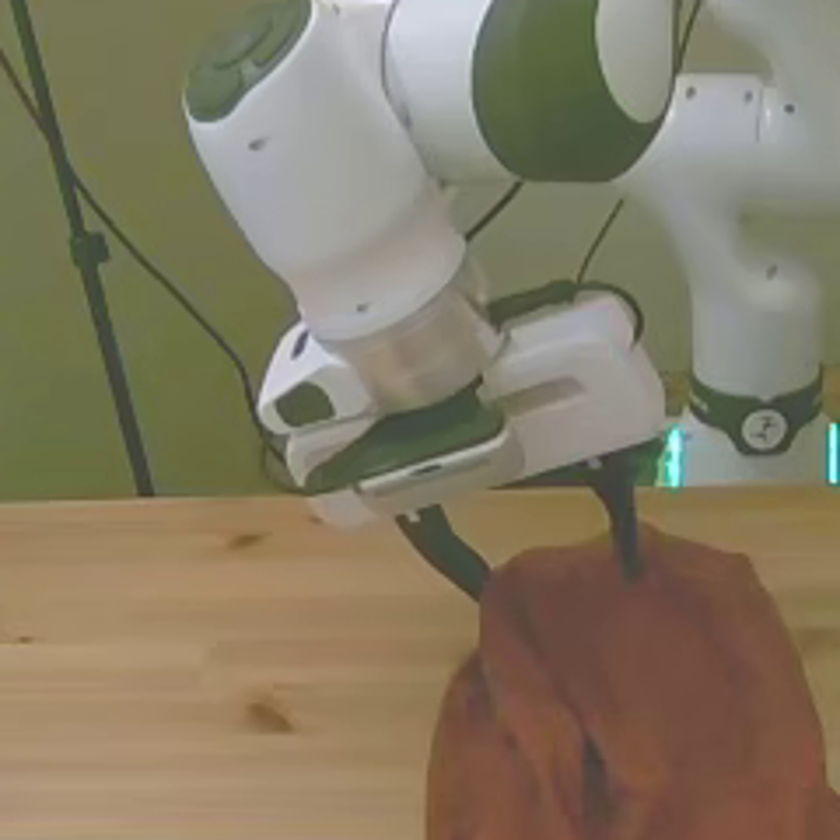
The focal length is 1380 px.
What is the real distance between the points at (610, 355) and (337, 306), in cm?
13.3
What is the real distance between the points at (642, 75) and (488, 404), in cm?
18.0
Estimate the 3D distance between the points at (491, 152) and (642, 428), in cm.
15.9
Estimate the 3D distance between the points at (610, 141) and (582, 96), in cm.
2.6
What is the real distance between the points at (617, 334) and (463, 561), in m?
0.176
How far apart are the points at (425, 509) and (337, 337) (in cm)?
14.1
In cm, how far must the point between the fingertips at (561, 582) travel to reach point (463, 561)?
6.1
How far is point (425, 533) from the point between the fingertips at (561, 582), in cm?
8.9
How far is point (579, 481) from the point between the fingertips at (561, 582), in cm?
9.0
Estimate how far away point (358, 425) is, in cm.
70.0
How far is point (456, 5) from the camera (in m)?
0.606
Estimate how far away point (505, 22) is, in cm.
58.1
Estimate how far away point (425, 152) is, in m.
0.643
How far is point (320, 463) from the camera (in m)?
0.734
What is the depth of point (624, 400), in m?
0.691
